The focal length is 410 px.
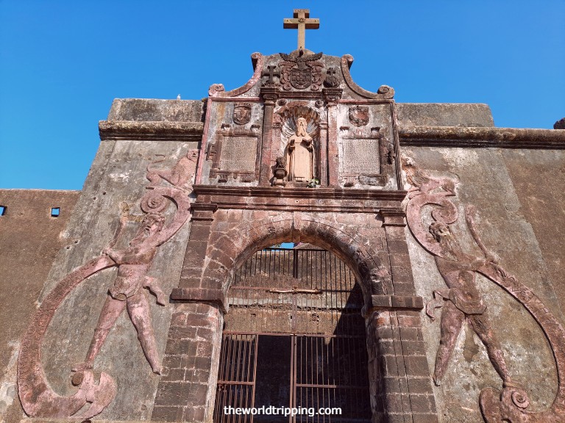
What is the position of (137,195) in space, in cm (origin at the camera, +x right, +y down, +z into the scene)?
(-266, -29, 750)

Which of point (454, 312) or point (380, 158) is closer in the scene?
point (454, 312)

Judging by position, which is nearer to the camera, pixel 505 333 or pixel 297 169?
pixel 505 333

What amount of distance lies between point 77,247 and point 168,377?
2.84m

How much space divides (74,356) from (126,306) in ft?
3.20

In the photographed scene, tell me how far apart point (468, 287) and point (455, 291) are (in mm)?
245

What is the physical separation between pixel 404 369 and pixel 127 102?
754 cm

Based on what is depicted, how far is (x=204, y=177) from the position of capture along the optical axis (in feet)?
24.5

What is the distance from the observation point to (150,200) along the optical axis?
7367 mm

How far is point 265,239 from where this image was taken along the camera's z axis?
6.92 meters

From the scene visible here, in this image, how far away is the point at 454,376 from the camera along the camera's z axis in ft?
19.1

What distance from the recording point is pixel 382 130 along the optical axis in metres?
7.84

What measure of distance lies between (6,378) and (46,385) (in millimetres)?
652

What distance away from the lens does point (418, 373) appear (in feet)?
18.8

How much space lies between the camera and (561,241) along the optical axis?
23.2 feet

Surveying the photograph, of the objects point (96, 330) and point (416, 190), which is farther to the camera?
point (416, 190)

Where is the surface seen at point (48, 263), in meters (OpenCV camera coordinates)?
(-3.96, 0.88, 6.88)

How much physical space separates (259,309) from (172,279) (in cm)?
558

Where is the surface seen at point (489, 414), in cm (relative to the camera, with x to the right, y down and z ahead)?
(282, 277, 555)

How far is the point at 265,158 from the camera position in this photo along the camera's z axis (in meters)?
7.55

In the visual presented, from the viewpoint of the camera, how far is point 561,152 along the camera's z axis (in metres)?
8.20
